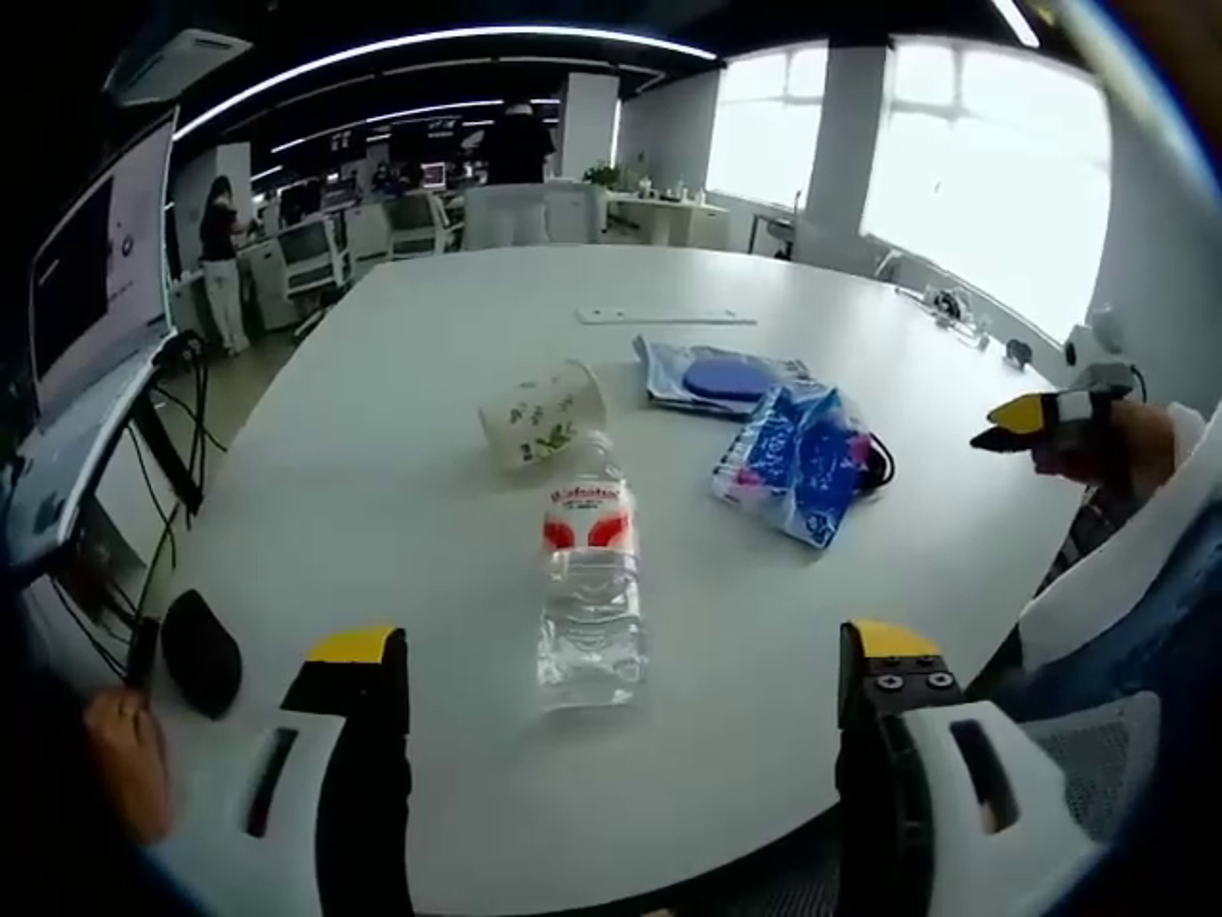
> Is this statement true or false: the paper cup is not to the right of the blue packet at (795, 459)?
true
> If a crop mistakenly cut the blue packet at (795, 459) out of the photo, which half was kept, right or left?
left
